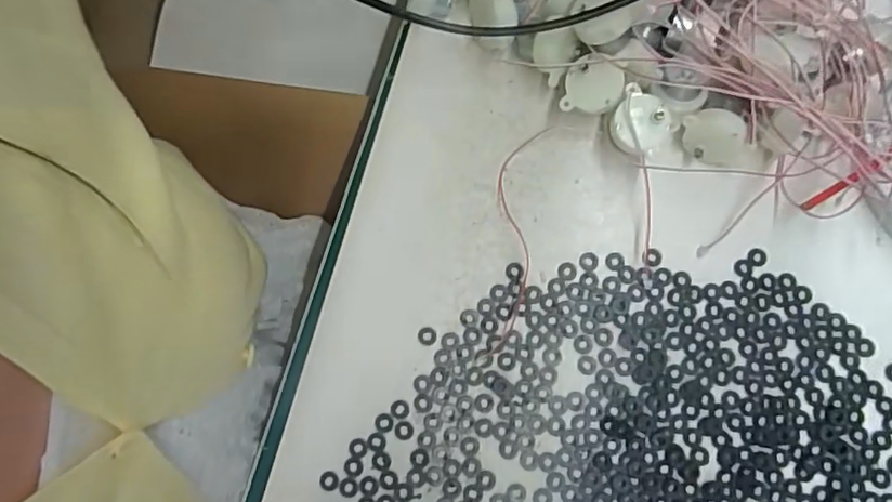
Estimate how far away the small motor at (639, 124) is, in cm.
35.3
